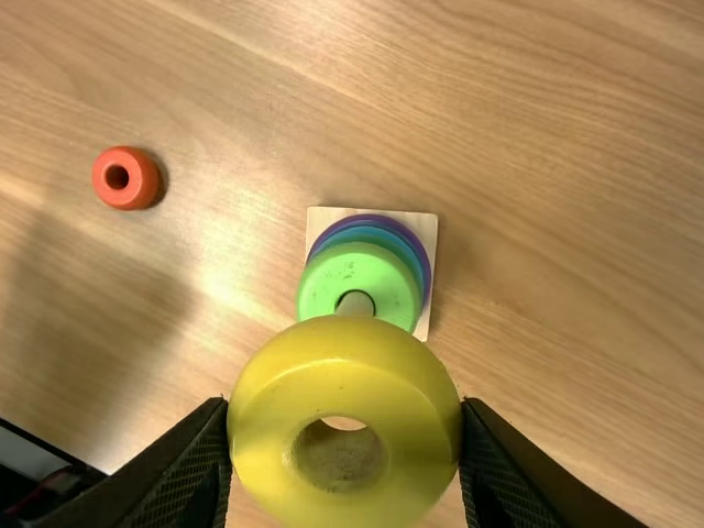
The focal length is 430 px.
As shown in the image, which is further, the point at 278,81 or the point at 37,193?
the point at 37,193

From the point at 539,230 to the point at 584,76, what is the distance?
99 mm

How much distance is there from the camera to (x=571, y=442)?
0.300 m

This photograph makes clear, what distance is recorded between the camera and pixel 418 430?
3.19 inches

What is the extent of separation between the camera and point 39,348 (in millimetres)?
329

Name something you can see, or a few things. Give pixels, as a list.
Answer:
- yellow ring (347, 369)
- peg (354, 305)

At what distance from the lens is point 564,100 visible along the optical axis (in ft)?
0.880

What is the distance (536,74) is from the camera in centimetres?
26.8

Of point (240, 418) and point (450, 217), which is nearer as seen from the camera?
point (240, 418)

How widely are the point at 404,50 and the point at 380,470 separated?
0.859 feet

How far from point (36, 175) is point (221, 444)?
31.6 centimetres

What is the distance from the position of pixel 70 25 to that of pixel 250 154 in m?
0.153

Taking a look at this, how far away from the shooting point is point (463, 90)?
10.76 inches

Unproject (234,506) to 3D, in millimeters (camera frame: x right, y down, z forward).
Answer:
(-86, 189, 331)

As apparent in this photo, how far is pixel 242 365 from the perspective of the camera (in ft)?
1.032

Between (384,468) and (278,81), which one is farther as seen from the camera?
(278,81)

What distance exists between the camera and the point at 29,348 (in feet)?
1.082

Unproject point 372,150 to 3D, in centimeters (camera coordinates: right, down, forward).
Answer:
(1.8, -7.7, 28.4)
